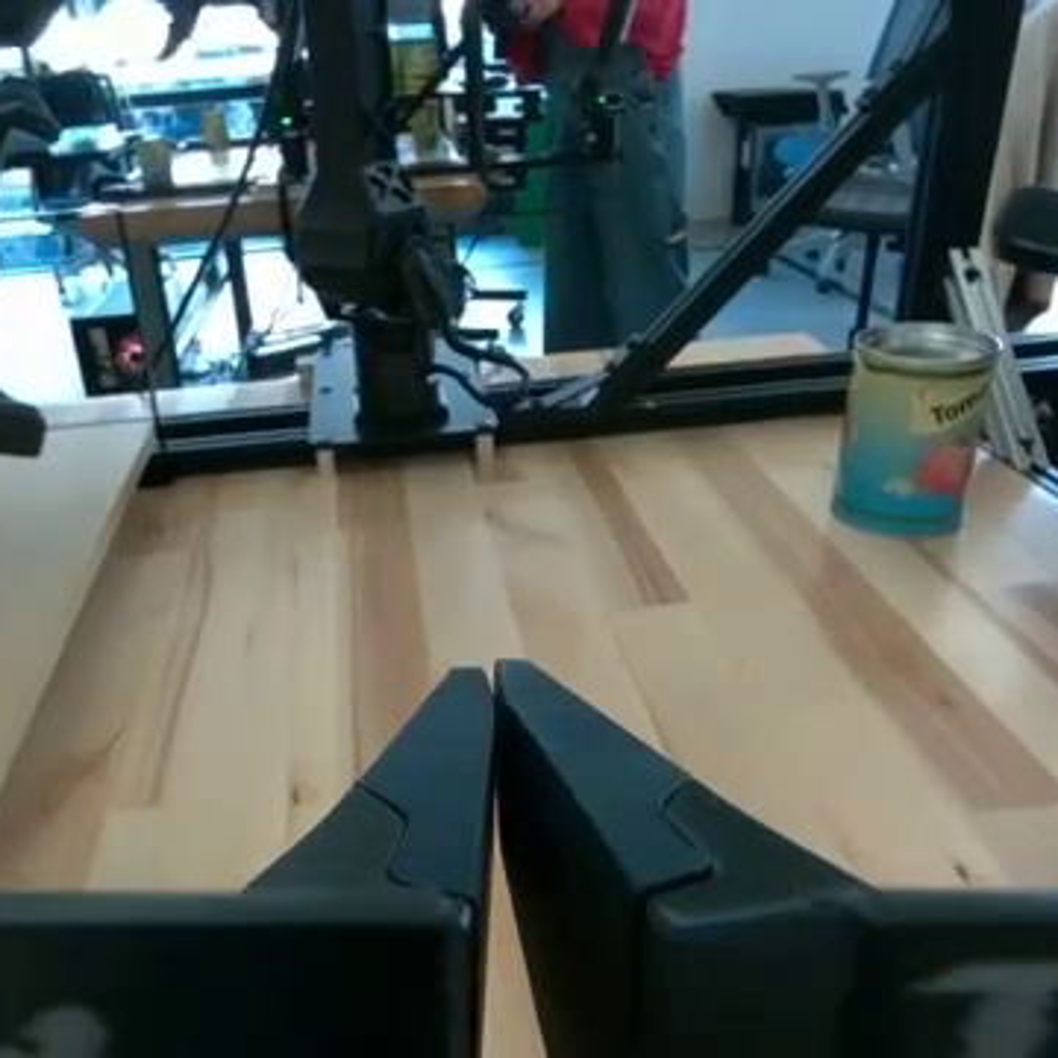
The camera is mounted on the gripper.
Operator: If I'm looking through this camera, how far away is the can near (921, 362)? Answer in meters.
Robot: Roughly 0.470 m from the viewpoint.
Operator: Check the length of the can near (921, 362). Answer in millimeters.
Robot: I make the can near (921, 362) about 113 mm.
